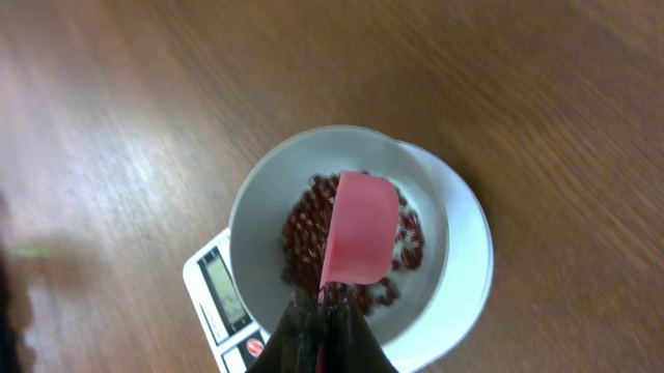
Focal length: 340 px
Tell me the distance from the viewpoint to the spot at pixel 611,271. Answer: Measured from the camera, the spot at pixel 611,271 is 204 millimeters away.
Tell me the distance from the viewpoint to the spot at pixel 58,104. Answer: Measured from the camera, the spot at pixel 58,104 is 412 millimeters away.
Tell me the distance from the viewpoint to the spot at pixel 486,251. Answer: Measured from the camera, the spot at pixel 486,251 is 193 millimeters away.
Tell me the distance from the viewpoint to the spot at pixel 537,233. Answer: Measured from the camera, the spot at pixel 537,233 is 221 millimeters away.
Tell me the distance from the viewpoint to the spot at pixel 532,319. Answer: Measured from the camera, the spot at pixel 532,319 is 210 millimeters away.
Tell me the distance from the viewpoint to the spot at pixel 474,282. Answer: Measured from the camera, the spot at pixel 474,282 is 191 millimeters away.
